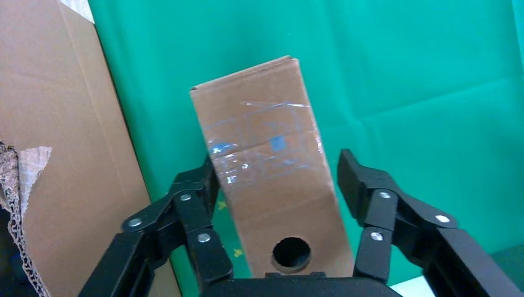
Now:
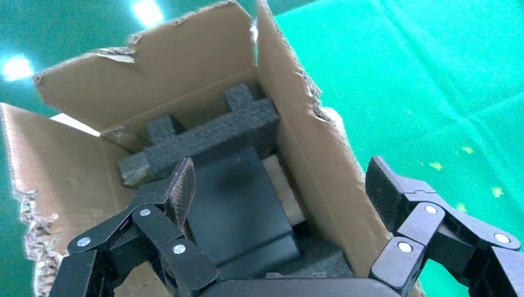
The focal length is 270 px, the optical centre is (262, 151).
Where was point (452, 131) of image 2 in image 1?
[335, 133]
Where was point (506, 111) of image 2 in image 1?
[406, 118]
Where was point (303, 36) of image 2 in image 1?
out of view
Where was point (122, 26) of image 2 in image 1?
out of view
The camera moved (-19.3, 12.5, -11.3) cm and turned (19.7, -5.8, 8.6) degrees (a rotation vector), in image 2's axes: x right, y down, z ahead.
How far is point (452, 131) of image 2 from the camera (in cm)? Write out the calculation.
Same point in image 1: (335, 133)
Lens distortion: small
Without the rotation = (335, 133) rotated by (-19.7, 5.8, -8.6) degrees = (372, 215)
Disparity in y = 215 − 131 = 84 px
Pixels from centre = 215 − 151 = 64 px
Depth = (focal length × move down − pixels from centre × move ahead) ÷ disparity = (270 × 12.5 − 64 × (-11.3)) ÷ 84 = (3375 − (-723.2)) ÷ 84 = 4098.2 ÷ 84 = 48.8 cm
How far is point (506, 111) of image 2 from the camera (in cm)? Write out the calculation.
Same point in image 1: (406, 118)
Lens distortion: small
Without the rotation = (406, 118) rotated by (-19.7, 5.8, -8.6) degrees = (444, 187)
Disparity in y = 187 − 111 = 76 px
Pixels from centre = 187 − 151 = 36 px
Depth = (focal length × move down − pixels from centre × move ahead) ÷ disparity = (270 × 12.5 − 36 × (-11.3)) ÷ 76 = (3375 − (-406.8)) ÷ 76 = 3781.8 ÷ 76 = 49.8 cm
